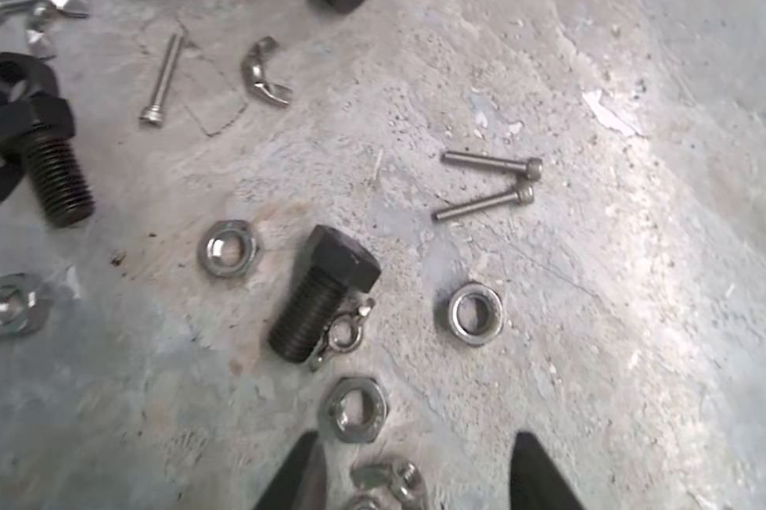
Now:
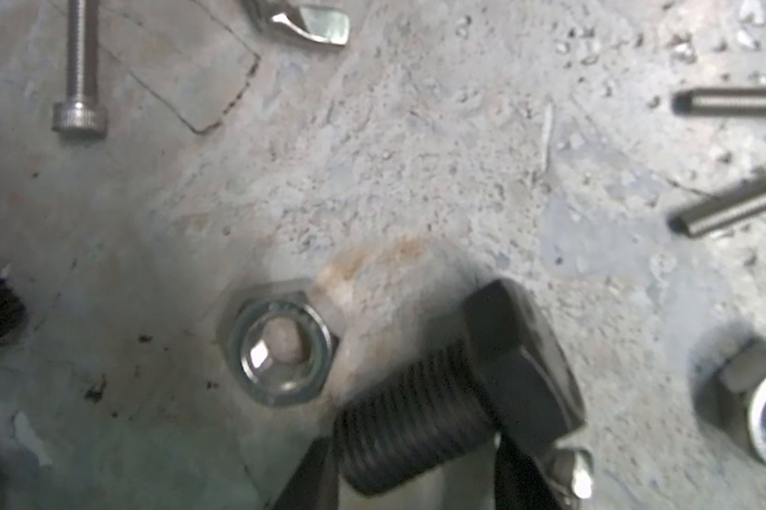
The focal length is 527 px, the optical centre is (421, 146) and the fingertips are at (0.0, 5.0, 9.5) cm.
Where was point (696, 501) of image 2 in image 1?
[428, 371]
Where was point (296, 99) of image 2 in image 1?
[260, 127]
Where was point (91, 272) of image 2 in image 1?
[134, 196]
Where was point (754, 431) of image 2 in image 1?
[451, 312]
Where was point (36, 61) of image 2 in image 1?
[137, 89]
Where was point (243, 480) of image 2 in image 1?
[184, 323]
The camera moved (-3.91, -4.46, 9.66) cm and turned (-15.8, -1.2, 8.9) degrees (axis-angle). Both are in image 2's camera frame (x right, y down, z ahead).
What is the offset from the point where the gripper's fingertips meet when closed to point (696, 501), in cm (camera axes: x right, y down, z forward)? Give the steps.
Match in image 1: (428, 371)
Lens distortion: small
With the camera's turn undone = (428, 371) rotated by (15.8, 1.2, -8.9) degrees = (460, 210)
Parallax in y = 210 - 501 = -291 px
Pixels from centre = 210 - 146 = 64 px
Depth = (focal length × move down - pixels from centre × move ahead) / parallax = (527 × (-4.46) - 64 × 9.66) / (-291) = (-2350.42 - 618.24) / (-291) = -2968.66 / (-291) = 10.2 cm
Right of the camera ≈ 5.4 cm
Down from the camera ≈ 6.5 cm
From the fingertips = (right, down, depth) - fingertips = (5.4, 6.5, 10.2) - (0.0, 5.0, 9.5) = (5.4, 1.5, 0.7) cm
Between the fingers? no
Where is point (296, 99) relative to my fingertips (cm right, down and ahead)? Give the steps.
Match in image 1: (260, 127)
Lens distortion: small
With the camera's turn undone = (260, 127) rotated by (15.8, 1.2, -8.9) degrees = (253, 3)
Parallax in y = 3 - 99 = -96 px
Pixels from centre = 3 - 146 = -143 px
Depth = (focal length × move down - pixels from centre × move ahead) / parallax = (527 × (-4.46) - (-143) × 9.66) / (-96) = (-2350.42 - (-1381.38)) / (-96) = -969.04 / (-96) = 10.1 cm
Right of the camera = (x - centre x) × depth / focal length = (296 - 421) × 10.1 / 527 = -2.4 cm
Down from the camera = (y - centre y) × depth / focal length = (99 - 146) × 10.1 / 527 = -0.9 cm
From the fingertips = (right, down, depth) - fingertips = (-2.4, -0.9, 10.1) - (0.0, 5.0, 9.5) = (-2.4, -5.9, 0.6) cm
Between the fingers? no
